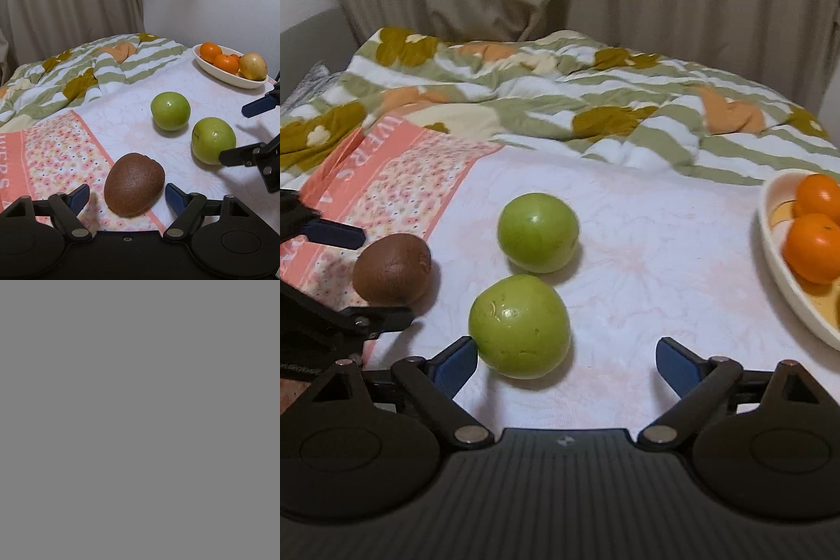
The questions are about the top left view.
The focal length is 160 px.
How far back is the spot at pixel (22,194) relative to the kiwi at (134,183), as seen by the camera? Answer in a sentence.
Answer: The extra depth of the spot at pixel (22,194) over the kiwi at (134,183) is 2.5 centimetres.
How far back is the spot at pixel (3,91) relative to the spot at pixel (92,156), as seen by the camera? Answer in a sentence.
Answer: The extra depth of the spot at pixel (3,91) over the spot at pixel (92,156) is 43.1 centimetres.
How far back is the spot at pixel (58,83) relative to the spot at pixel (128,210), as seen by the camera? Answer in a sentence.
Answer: The extra depth of the spot at pixel (58,83) over the spot at pixel (128,210) is 53.8 centimetres.
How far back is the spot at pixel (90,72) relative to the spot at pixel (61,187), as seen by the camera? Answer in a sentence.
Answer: The extra depth of the spot at pixel (90,72) over the spot at pixel (61,187) is 51.7 centimetres.
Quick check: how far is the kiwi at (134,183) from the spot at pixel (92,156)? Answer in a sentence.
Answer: The distance of the kiwi at (134,183) from the spot at pixel (92,156) is about 8.4 centimetres.
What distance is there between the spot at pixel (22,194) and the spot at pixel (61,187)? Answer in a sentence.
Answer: Between the spot at pixel (22,194) and the spot at pixel (61,187), the distance is 6.4 centimetres.
